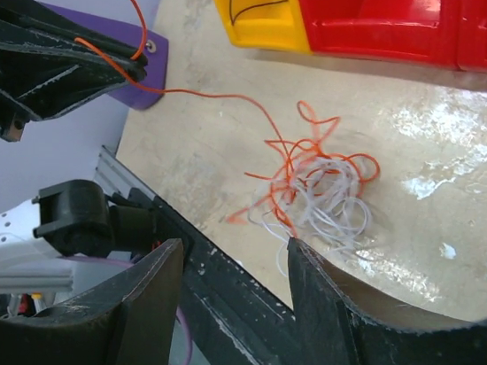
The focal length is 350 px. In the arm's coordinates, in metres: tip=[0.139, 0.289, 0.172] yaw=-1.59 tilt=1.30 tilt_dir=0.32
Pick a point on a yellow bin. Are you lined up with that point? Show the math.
Yellow bin: at (274, 22)
Where the gripper would land if lowered vertically: (402, 267)
Offset right in the image ≈ -0.061 m
Offset up in the image ≈ 0.219 m
Image right, in the arm's axes = (cos(yaw), sin(yaw)) = (cos(-1.59), sin(-1.59)) = (-0.019, -1.000)
Image up, in the arm's axes = (-sin(yaw), cos(yaw)) = (1.000, -0.019)
Move = offset right * image right + offset up * image up = -0.061 * (-0.019, -1.000) + 0.219 * (1.000, -0.019) = (0.220, 0.057) m
Goal = tip + move = (0.139, 0.289) + (0.220, 0.057) = (0.359, 0.346) m
Length of the move = sqrt(0.220^2 + 0.057^2) = 0.227 m
Lined up (within 0.02 m)? 0.227 >= 0.02, so no
